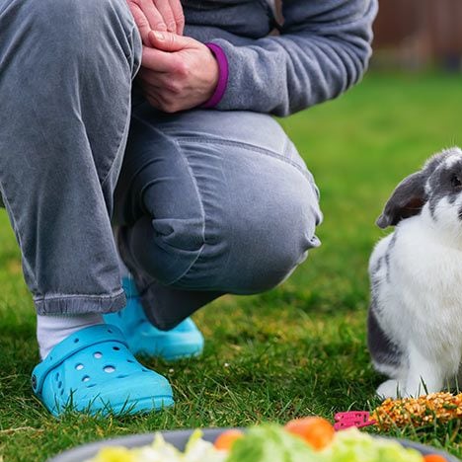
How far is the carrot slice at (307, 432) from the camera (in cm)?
192.8
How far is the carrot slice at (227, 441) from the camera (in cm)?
192.7
